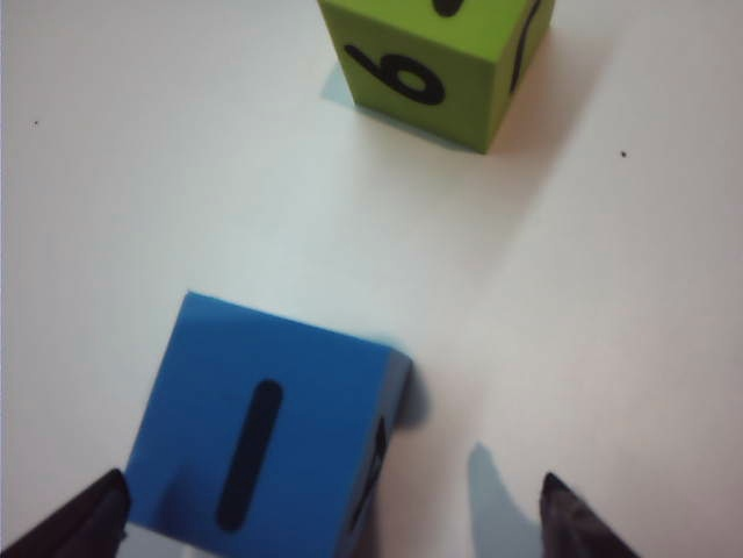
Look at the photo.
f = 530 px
Ignoring left-right and up-down, how far ahead of the fingers along the gripper's axis is the blue block at pixel (257, 458), in metres?
=> 0.014 metres forward.
I need to know whether the lime green block at pixel (439, 64) is less than 0.2 metres from the hand's fingertips.
=> Yes
Left or right of the claw is the blue block at pixel (257, 458)?
=> Left, no doubt.
